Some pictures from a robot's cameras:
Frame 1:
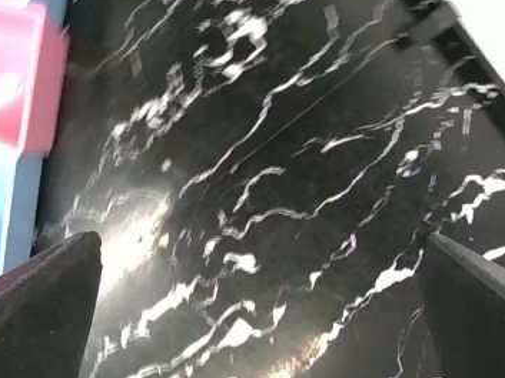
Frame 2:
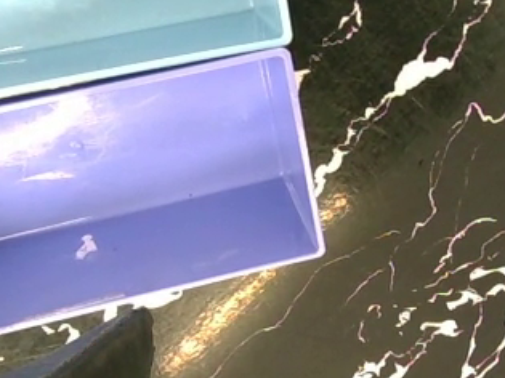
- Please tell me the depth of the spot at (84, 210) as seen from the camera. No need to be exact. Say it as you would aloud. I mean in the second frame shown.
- twenty-eight centimetres
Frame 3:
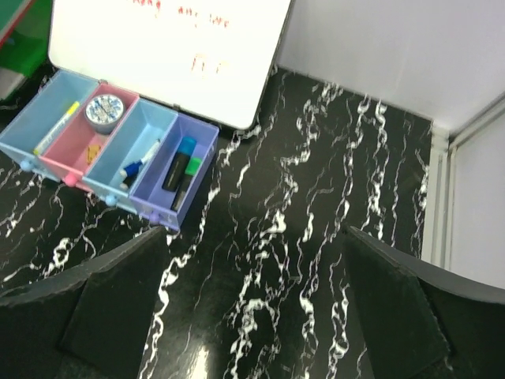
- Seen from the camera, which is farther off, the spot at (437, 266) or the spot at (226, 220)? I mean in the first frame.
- the spot at (226, 220)
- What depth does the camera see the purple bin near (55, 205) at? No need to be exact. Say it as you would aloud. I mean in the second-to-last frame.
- twenty-eight centimetres
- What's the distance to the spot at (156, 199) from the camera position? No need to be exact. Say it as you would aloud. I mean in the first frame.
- thirty-six centimetres
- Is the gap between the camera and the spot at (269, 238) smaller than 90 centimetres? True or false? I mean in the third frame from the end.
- true
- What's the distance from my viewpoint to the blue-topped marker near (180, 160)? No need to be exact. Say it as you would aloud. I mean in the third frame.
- fifty-four centimetres
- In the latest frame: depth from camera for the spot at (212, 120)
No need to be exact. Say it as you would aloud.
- fifty-nine centimetres
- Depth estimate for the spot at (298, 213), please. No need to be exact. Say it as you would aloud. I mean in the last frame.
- fifty-five centimetres
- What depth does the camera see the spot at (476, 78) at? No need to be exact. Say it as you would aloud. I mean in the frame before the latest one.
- twenty-eight centimetres
